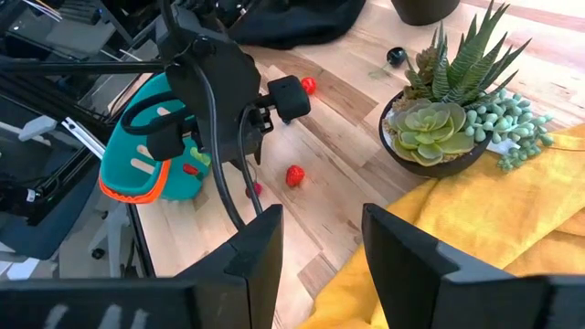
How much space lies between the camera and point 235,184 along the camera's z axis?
1.458 ft

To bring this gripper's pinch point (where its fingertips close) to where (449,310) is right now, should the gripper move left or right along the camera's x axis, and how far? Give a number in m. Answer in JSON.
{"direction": "right", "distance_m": 0.018}

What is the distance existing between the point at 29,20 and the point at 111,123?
353.3cm

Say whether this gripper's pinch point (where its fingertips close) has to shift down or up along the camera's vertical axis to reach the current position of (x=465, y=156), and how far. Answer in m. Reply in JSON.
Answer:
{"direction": "up", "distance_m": 0.026}

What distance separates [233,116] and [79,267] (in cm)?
238.5

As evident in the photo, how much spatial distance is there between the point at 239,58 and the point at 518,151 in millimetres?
262

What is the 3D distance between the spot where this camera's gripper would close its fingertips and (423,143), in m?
0.176

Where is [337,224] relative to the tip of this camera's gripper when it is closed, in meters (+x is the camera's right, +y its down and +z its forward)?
(0.035, 0.050, 0.233)

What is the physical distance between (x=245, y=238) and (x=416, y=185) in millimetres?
282

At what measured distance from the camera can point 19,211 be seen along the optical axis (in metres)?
0.661

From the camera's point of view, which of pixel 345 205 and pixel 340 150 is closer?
pixel 345 205

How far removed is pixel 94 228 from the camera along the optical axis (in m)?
2.094

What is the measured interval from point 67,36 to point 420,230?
4.766ft

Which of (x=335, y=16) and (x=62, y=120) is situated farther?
(x=62, y=120)

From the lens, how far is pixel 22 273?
92.43 inches

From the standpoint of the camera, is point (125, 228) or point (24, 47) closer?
point (125, 228)

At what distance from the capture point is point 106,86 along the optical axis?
10.551 ft

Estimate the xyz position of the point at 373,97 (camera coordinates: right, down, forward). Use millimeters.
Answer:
(101, -91, 398)

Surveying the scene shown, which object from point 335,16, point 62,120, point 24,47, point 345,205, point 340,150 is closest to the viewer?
point 345,205

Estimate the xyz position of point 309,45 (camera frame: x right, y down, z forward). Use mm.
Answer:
(19, -207, 508)

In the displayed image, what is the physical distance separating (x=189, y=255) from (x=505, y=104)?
41.9cm

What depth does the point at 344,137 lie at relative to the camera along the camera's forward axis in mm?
391

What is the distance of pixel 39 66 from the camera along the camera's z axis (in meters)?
0.535

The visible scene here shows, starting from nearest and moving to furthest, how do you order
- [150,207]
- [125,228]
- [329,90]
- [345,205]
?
[345,205], [329,90], [150,207], [125,228]

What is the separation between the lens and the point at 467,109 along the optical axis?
0.825ft

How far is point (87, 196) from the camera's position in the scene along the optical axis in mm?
1422

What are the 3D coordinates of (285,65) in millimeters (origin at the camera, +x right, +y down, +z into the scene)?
(-22, -174, 514)
